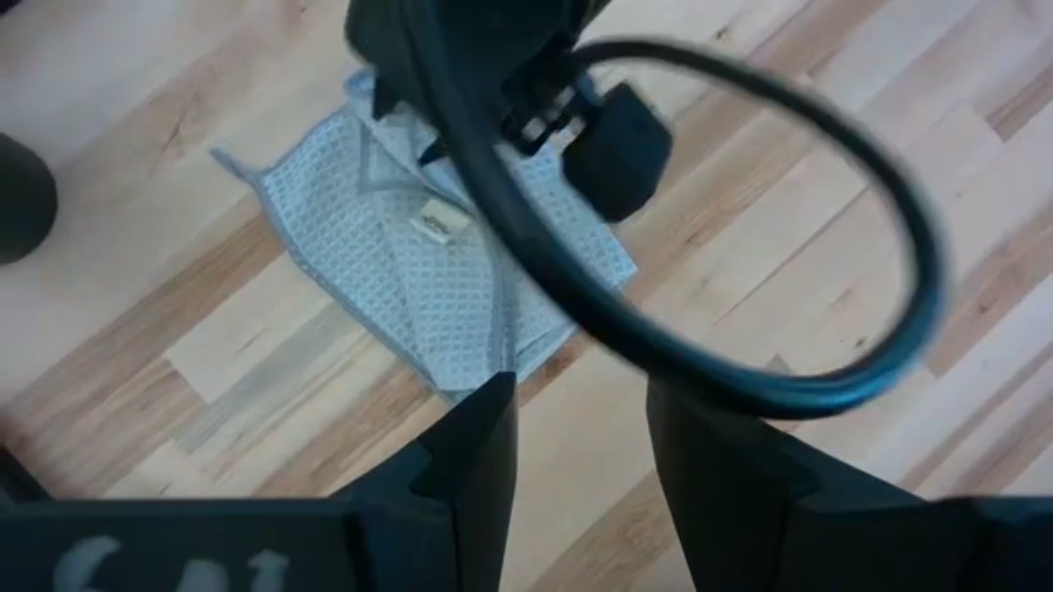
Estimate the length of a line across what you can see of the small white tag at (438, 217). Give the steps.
Actual size ~ 2.9 cm
Endpoints: (425, 204), (456, 236)
Apparent size = sqrt((456 - 425)**2 + (236 - 204)**2) = 45 px
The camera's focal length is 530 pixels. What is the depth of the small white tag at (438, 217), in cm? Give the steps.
Distance from the camera = focal length * actual size / apparent size = 530 * 2.9 / 45 = 34.2 cm
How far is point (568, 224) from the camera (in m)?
0.347
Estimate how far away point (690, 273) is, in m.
0.355
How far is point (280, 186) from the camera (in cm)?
33.7
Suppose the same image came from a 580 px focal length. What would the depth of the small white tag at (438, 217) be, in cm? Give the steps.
Distance from the camera = focal length * actual size / apparent size = 580 * 2.9 / 45 = 37.4 cm
